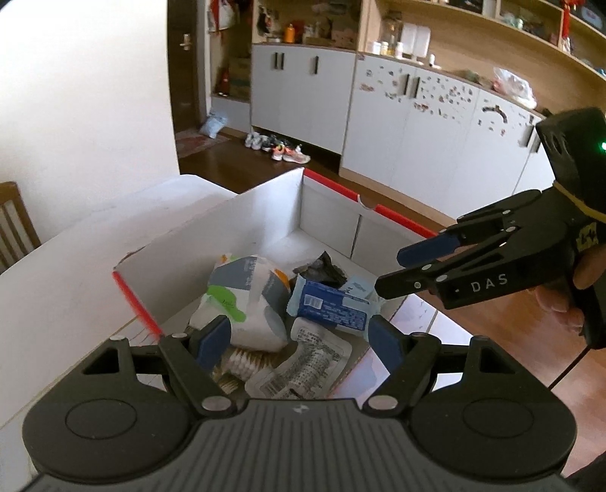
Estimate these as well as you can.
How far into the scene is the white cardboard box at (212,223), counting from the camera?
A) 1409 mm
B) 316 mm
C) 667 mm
B) 316 mm
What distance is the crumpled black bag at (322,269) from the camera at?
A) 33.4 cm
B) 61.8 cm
A) 33.4 cm
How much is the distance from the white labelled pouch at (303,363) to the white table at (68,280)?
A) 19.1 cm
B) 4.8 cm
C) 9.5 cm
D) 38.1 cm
D) 38.1 cm
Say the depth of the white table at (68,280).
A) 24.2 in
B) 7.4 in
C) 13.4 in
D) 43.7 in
C) 13.4 in
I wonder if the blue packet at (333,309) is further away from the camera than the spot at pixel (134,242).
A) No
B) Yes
A) No
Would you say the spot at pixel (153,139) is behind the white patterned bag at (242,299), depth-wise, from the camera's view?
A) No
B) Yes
B) Yes
